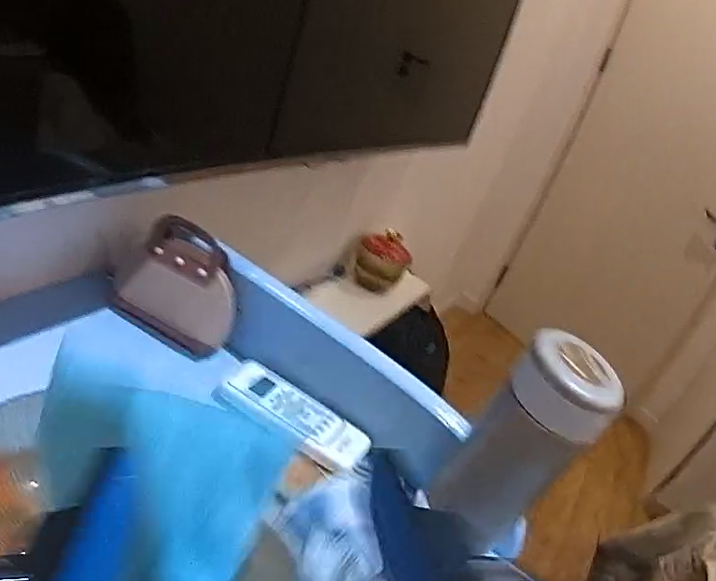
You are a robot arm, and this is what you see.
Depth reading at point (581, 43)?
Approx. 1.90 meters

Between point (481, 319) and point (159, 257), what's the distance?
Approx. 2.37 meters

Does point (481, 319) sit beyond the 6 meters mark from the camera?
Nope

